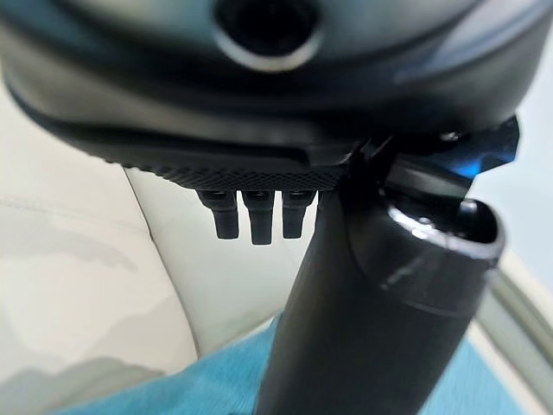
How much larger is the depth of point (28,347) than that of point (444,232)? -> 12.0 centimeters
Tell which is farther away: point (367,328) or point (197,59). -> Point (367,328)
Distance of point (356,252) relative to point (255,148)? -> 3.5 centimeters
Compute the depth of point (356,252) in camera coordinates. -> 6.4 centimeters
